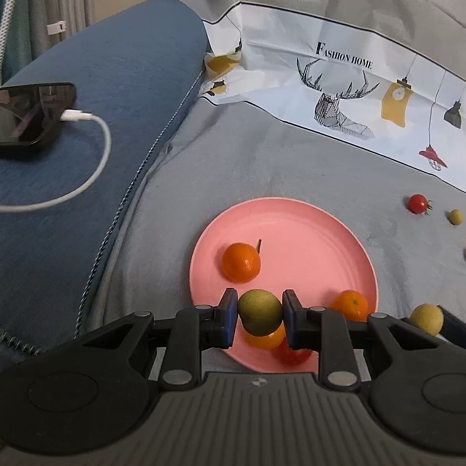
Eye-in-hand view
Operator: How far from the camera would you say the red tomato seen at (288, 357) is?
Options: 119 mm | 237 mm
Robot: 237 mm
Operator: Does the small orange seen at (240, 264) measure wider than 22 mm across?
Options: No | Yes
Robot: Yes
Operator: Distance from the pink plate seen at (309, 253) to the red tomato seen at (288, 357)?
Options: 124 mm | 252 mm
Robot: 124 mm
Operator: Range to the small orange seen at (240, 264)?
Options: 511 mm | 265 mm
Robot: 265 mm
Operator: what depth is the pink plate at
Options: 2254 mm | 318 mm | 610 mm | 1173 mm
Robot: 318 mm
